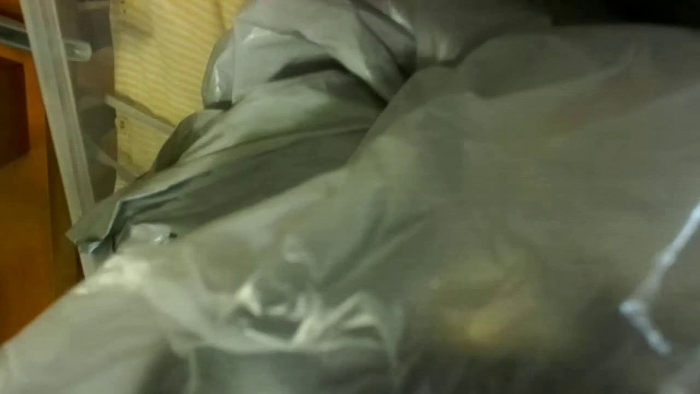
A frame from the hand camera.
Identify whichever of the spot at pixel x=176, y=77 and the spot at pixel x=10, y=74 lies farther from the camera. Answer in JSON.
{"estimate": "spot at pixel x=176, y=77"}
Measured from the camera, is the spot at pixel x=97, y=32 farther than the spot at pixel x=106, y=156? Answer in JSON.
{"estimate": false}
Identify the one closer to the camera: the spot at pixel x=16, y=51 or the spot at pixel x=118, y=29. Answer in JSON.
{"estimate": "spot at pixel x=16, y=51"}
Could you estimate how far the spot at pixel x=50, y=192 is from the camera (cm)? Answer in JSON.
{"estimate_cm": 36.1}
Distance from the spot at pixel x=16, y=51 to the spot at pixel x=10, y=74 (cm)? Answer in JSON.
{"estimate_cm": 1.9}
